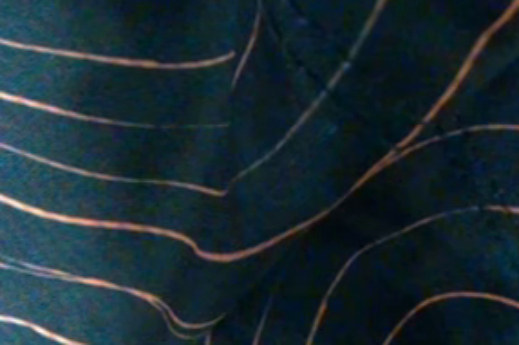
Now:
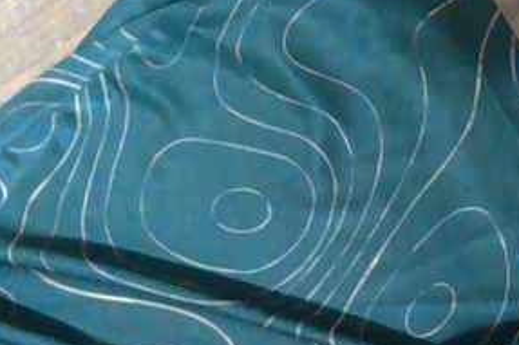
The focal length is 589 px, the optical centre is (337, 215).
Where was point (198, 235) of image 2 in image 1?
out of view
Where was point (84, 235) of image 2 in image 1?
out of view
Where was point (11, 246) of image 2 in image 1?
out of view
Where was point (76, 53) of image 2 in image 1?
out of view
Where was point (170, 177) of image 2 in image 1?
out of view
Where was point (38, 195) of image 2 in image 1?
out of view
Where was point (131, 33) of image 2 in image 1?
out of view
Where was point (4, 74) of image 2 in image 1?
out of view
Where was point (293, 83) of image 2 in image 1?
out of view
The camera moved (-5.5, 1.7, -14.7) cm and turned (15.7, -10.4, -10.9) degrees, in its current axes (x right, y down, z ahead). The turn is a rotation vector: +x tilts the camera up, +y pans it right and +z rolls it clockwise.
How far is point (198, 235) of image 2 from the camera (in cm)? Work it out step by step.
Same point in image 1: out of view, so can't triangulate
Depth by eye ≈ 27.3 cm
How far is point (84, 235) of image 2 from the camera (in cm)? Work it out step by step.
Same point in image 1: out of view, so can't triangulate
Depth by eye ≈ 29.3 cm
